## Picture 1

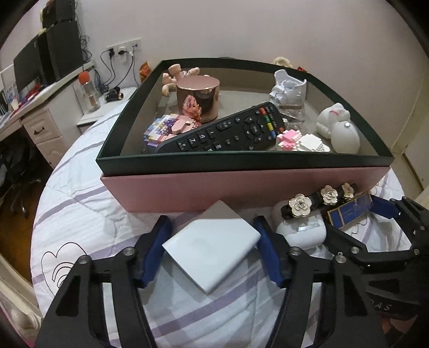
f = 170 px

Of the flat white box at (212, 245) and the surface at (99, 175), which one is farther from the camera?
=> surface at (99, 175)
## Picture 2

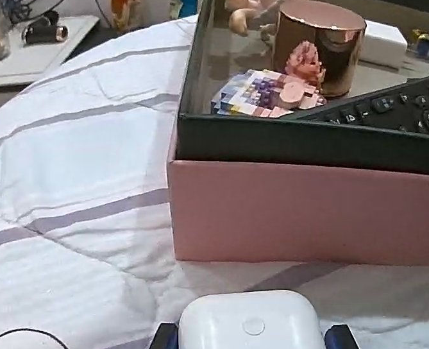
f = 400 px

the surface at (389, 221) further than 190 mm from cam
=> no
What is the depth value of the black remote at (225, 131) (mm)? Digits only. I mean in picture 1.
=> 137
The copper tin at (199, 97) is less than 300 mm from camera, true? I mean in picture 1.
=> yes
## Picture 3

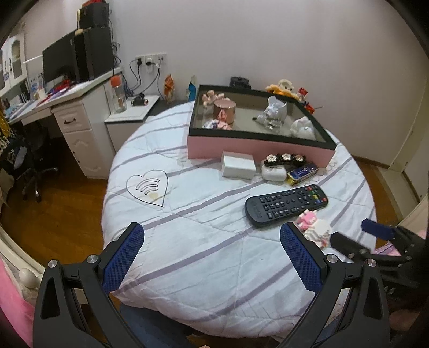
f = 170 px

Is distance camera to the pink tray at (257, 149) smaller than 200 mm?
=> no
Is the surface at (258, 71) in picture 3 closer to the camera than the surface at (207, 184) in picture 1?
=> no
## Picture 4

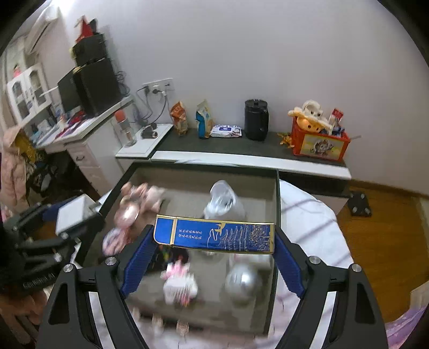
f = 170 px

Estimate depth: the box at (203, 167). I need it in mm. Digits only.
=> 283
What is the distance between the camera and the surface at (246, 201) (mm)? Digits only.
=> 278
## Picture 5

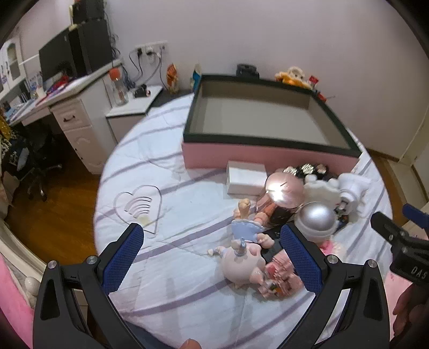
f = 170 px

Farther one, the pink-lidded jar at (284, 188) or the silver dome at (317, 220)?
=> pink-lidded jar
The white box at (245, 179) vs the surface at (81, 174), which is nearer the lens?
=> white box at (245, 179)
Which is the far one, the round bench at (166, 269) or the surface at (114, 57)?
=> surface at (114, 57)
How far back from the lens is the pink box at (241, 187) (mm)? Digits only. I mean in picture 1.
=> 101
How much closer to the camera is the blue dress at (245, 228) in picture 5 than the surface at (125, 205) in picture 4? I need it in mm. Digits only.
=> 89
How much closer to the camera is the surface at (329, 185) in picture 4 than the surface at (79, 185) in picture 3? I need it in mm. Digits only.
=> 286
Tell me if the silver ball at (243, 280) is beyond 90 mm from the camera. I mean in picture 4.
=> yes
